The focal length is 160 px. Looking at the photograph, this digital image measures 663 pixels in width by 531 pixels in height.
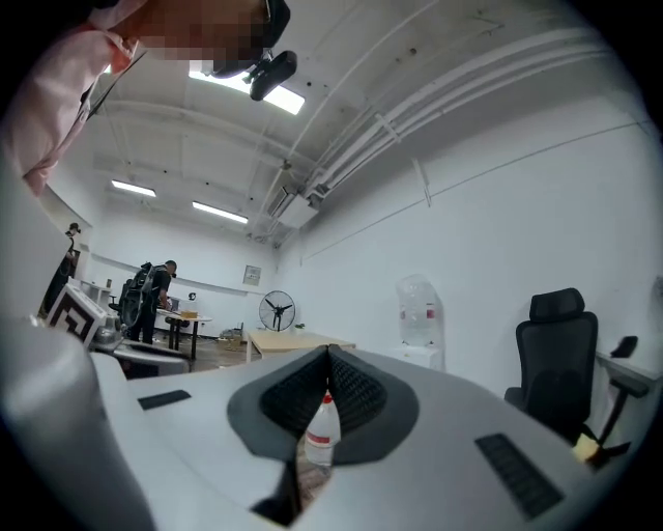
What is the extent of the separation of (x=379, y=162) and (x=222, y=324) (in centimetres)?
460.8

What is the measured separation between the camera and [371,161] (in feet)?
6.831

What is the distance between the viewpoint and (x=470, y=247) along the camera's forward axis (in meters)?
0.912

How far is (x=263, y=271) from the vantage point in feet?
13.902

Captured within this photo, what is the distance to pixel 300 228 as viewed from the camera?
3.653m

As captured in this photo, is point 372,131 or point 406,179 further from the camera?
point 406,179

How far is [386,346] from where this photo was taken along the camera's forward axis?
128.3cm

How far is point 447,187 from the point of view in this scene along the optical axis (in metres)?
1.117

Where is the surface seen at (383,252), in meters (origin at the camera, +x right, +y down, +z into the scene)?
(0.549, -0.165, 1.576)

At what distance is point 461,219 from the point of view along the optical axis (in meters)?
0.994

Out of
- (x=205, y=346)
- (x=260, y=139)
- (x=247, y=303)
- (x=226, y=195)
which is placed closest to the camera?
(x=260, y=139)

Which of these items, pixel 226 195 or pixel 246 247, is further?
pixel 246 247

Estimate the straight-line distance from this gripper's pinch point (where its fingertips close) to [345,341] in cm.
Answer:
175.1

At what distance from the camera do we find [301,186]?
242.4 centimetres

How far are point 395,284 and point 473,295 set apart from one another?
0.664 m

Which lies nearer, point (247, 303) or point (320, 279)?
point (320, 279)

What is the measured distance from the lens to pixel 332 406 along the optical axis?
808mm

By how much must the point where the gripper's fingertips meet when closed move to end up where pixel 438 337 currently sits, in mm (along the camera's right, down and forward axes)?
(764, 433, 816)

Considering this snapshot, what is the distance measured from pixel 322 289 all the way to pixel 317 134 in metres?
2.350

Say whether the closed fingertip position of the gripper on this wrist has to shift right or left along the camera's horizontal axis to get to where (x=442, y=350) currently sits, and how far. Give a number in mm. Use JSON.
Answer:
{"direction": "right", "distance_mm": 814}

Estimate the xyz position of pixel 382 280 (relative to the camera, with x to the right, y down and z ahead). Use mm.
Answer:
(513, 120, 1505)

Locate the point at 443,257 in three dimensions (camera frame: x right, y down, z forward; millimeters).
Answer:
(886, -84, 1074)

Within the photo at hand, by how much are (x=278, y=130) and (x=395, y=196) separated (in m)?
1.931

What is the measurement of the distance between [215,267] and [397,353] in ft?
13.648

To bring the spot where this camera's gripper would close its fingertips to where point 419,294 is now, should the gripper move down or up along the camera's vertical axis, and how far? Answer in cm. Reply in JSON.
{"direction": "down", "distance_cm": 12.0}

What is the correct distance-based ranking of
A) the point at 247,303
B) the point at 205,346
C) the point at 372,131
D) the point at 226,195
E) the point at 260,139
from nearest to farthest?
the point at 372,131 → the point at 260,139 → the point at 205,346 → the point at 226,195 → the point at 247,303

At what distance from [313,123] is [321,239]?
1.811m
